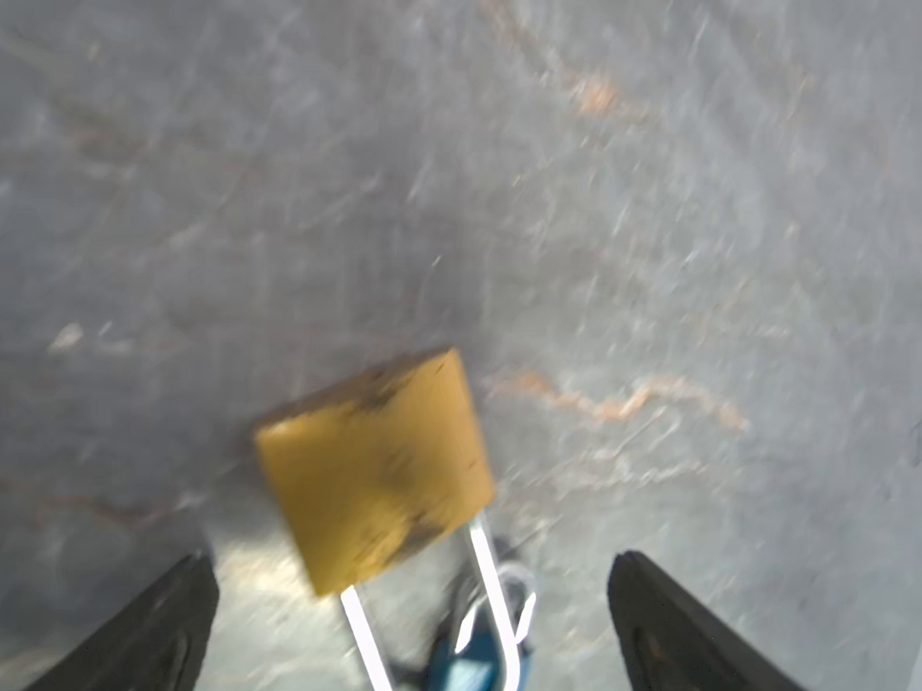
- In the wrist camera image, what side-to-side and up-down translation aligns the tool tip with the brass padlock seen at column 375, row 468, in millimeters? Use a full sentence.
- The horizontal and vertical correction to target the brass padlock seen at column 375, row 468 is 6 mm to the left and 17 mm up.
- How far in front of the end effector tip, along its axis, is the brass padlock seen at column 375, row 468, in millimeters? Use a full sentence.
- The forward distance from the fingertips along the approach axis to the brass padlock seen at column 375, row 468 is 17 mm.
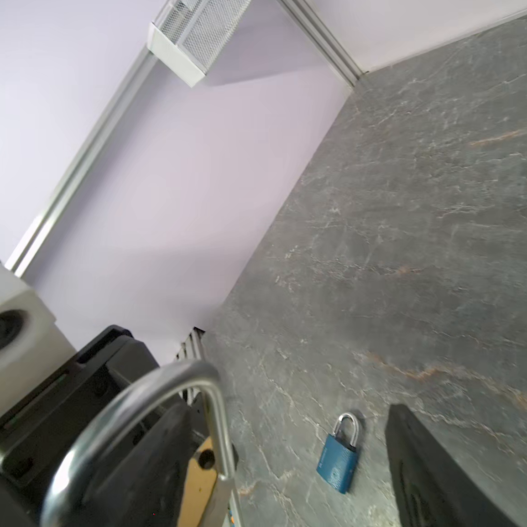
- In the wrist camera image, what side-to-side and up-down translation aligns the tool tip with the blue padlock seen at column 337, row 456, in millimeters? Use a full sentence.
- The horizontal and vertical correction to target the blue padlock seen at column 337, row 456 is 51 mm to the right and 219 mm down.
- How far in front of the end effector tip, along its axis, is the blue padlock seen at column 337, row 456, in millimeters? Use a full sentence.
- The forward distance from the fingertips along the approach axis to the blue padlock seen at column 337, row 456 is 120 mm.
